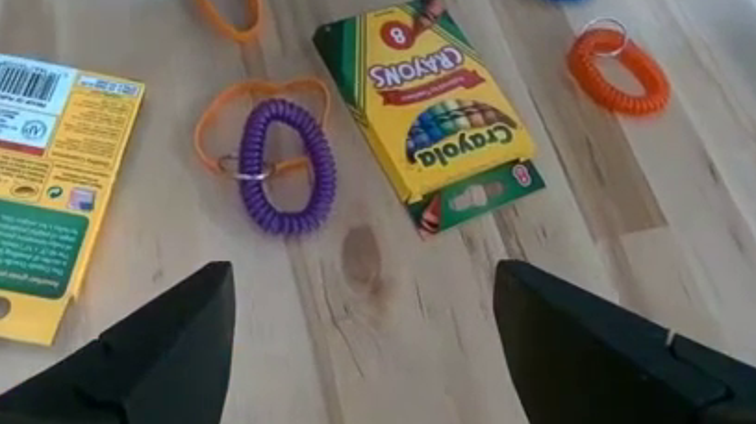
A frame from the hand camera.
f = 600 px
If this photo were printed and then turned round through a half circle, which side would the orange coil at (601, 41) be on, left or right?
left

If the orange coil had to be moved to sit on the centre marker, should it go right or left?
left

